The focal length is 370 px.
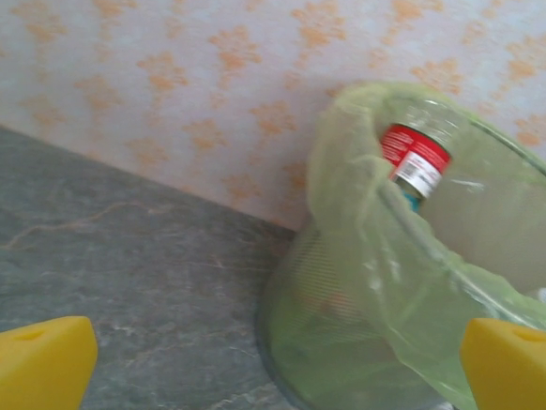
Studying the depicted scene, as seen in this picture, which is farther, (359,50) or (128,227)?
(128,227)

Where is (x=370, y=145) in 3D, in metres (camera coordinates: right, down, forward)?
(0.063, -0.039, 0.240)

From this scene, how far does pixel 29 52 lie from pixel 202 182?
0.860ft

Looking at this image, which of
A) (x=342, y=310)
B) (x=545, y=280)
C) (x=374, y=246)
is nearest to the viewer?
(x=374, y=246)

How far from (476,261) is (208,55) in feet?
1.23

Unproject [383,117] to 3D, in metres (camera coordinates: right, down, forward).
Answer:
(0.099, -0.079, 0.330)

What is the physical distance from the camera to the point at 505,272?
38.0 centimetres

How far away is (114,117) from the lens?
482 millimetres

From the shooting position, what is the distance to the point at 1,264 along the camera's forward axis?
1.245 feet

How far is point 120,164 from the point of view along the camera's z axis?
0.53m

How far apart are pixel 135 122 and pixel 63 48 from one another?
0.11m

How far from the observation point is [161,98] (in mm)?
455

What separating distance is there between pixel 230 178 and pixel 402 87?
10.77 inches

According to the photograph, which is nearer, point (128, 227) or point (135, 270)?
point (135, 270)

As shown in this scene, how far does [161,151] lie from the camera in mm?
510

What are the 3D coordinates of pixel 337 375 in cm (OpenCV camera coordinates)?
(5.6, 14.9, 32.4)

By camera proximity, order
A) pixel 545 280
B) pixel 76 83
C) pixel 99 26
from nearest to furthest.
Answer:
pixel 545 280 → pixel 99 26 → pixel 76 83

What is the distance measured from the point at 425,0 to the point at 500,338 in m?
0.36

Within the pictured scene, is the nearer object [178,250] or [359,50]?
[359,50]

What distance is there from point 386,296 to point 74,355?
0.17 m

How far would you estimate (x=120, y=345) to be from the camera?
374 millimetres

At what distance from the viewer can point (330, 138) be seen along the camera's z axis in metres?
0.26

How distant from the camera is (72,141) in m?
0.51
